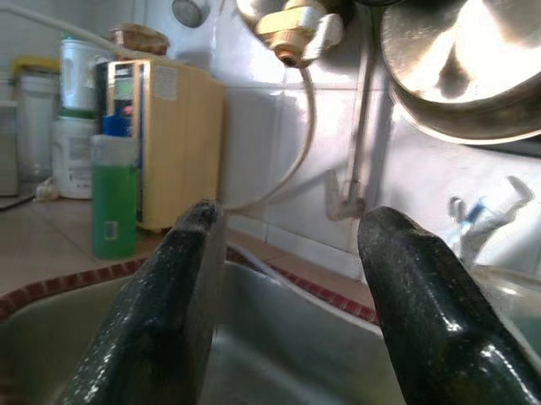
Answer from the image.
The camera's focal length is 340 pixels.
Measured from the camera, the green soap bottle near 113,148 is 454 millimetres away.
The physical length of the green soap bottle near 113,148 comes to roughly 199 millimetres.
